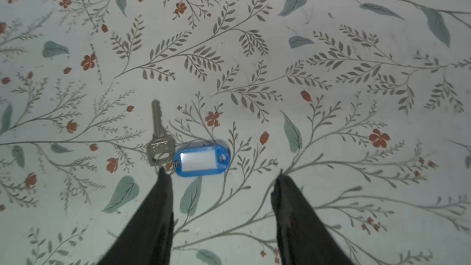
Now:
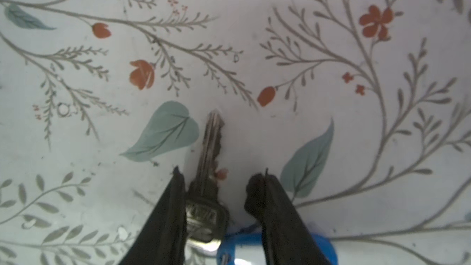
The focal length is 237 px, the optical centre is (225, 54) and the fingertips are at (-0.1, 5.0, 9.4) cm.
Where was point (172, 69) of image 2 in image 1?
[125, 159]
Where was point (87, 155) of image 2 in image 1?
[85, 215]
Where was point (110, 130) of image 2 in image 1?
[96, 198]
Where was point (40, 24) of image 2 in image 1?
[66, 150]
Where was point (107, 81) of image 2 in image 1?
[96, 171]
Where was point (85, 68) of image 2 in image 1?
[85, 167]
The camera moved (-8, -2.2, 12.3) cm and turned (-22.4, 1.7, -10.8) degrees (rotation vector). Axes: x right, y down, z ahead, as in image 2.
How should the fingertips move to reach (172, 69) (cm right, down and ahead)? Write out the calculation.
Same point in image 1: (125, 159)
Lens distortion: small
With the camera's turn undone = (125, 159) rotated by (22.4, -1.7, 10.8) degrees = (116, 42)
Shift in x = 116 − 172 = -56 px
Pixels from centre = 116 − 225 = -109 px
Depth = (focal length × move right − pixels from centre × move ahead) ÷ shift = (237 × (-8) − (-109) × 12.3) ÷ (-56) = (-1896 − (-1340.7)) ÷ (-56) = -555.3 ÷ (-56) = 9.9 cm
Right of the camera = (x − centre x) × depth ÷ focal length = (172 − 225) × 9.9 ÷ 237 = -2.2 cm
Down from the camera = (y − centre y) × depth ÷ focal length = (69 − 54) × 9.9 ÷ 237 = 0.6 cm
From the fingertips = (right, down, depth) − fingertips = (-2.2, 0.6, 9.9) − (-0.1, 5.0, 9.4) = (-2.1, -4.4, 0.5) cm
If I closed now, would that point be between the fingertips? no
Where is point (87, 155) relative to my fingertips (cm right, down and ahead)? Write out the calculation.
Same point in image 1: (85, 215)
Lens distortion: small, but non-square pixels can throw off triangulation
Depth by eye ≈ 10.2 cm
Right of the camera ≈ -6.0 cm
Down from the camera ≈ 4.1 cm
From the fingertips = (right, down, depth) − fingertips = (-6.0, 4.1, 10.2) − (-0.1, 5.0, 9.4) = (-5.9, -0.9, 0.8) cm
If I closed now, would that point be between the fingertips? no
